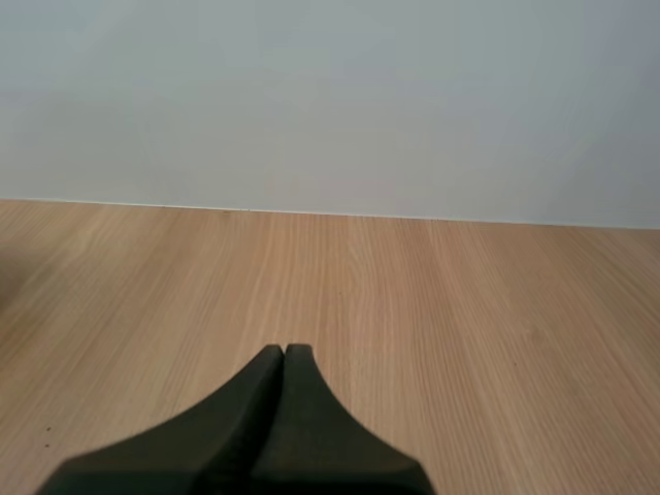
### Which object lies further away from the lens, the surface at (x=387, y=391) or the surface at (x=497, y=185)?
the surface at (x=497, y=185)

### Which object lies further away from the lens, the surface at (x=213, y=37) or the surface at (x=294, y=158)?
the surface at (x=294, y=158)

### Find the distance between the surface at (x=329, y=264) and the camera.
36.5 cm

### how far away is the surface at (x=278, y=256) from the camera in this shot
37.2 cm

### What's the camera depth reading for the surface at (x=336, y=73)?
35.1 cm

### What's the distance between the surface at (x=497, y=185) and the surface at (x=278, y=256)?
23.7 cm

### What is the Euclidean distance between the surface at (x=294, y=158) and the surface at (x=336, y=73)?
9.0 cm

